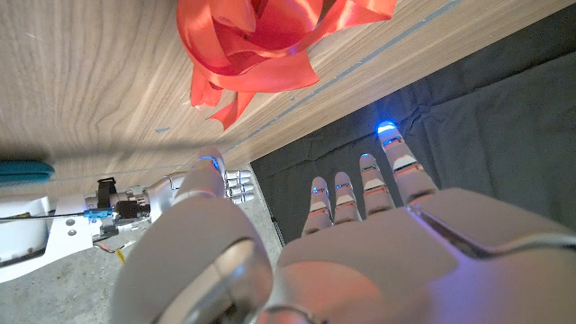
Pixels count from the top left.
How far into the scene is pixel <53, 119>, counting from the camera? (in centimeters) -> About 22.8 cm.
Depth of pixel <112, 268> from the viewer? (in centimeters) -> About 60.2 cm.
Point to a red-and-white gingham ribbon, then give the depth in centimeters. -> No red-and-white gingham ribbon in this image.
